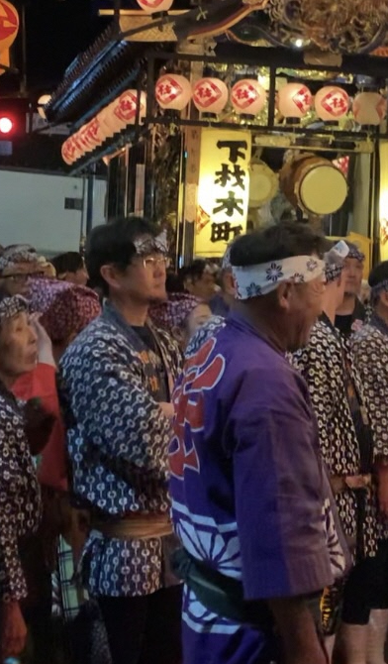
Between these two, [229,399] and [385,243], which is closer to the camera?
[229,399]

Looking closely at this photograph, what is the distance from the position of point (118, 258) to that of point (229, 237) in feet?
34.5

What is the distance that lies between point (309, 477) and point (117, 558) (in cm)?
143

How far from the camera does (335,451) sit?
5.24 meters

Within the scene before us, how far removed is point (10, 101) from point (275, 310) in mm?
18456

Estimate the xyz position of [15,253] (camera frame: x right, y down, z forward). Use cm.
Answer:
(-123, -55, 753)

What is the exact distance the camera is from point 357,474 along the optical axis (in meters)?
5.42

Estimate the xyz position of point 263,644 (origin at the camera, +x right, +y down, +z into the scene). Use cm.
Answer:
(19, 83, 296)

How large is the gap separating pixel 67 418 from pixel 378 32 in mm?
11858

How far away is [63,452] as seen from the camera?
478 centimetres

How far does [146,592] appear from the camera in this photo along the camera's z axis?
164 inches

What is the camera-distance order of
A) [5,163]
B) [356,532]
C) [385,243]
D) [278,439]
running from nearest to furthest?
[278,439] → [356,532] → [385,243] → [5,163]

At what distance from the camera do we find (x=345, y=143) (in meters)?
15.6

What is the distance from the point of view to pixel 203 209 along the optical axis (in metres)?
14.3

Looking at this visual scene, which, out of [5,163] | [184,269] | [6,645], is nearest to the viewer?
[6,645]

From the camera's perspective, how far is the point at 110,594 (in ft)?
13.5

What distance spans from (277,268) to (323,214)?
1248 cm

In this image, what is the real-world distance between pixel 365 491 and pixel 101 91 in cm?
1300

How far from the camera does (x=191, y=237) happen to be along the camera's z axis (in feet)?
47.8

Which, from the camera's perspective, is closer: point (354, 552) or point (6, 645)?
point (6, 645)

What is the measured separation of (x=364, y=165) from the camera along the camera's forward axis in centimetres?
1617

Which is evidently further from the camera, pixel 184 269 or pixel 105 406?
pixel 184 269

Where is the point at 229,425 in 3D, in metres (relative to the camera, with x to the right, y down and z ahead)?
(0.10, 0.25, 2.93)
